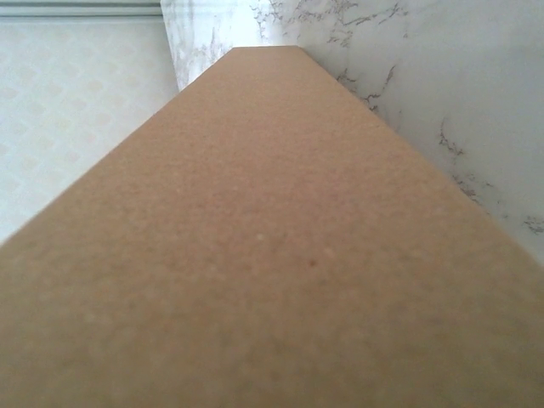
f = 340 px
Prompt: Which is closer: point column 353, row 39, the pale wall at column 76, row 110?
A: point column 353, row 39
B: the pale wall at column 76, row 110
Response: A

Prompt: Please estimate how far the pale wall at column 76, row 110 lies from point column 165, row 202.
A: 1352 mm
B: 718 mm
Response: B

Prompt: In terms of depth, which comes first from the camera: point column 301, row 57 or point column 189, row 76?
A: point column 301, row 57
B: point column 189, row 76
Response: A

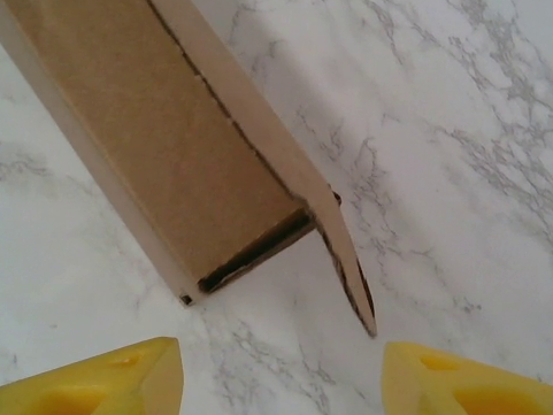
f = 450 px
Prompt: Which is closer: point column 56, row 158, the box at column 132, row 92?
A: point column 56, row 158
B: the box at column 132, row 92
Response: B

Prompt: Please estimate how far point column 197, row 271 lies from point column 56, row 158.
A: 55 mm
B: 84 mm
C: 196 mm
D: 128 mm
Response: C

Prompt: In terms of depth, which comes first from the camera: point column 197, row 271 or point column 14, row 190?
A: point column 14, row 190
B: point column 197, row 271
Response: B

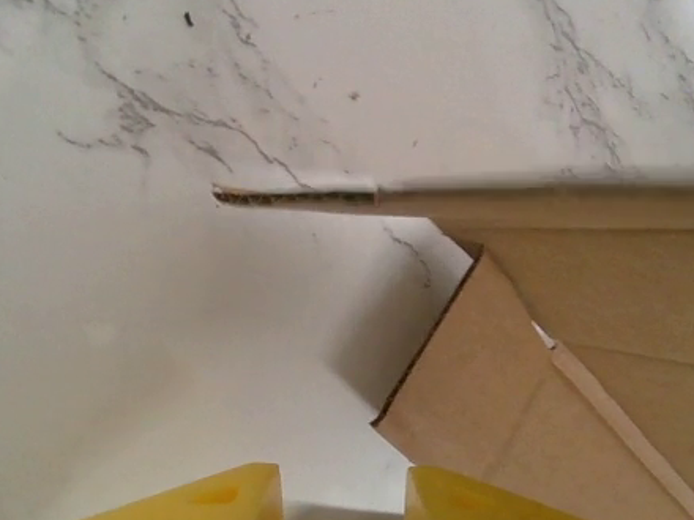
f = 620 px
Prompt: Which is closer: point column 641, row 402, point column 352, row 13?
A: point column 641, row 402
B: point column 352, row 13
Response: B

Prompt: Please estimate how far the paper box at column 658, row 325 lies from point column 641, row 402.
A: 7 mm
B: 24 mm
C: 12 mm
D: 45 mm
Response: D

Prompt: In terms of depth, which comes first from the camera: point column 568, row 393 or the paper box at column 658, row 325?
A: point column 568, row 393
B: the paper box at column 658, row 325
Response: B

